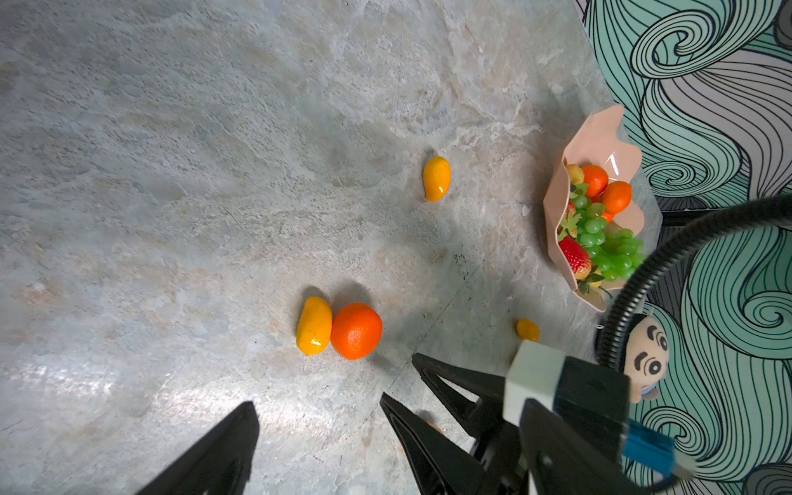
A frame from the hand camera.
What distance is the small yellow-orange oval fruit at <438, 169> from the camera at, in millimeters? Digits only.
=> 259
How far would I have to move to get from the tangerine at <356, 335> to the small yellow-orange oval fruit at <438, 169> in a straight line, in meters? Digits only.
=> 0.157
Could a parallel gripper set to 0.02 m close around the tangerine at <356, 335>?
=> No.
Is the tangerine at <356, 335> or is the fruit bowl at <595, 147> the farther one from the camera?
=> fruit bowl
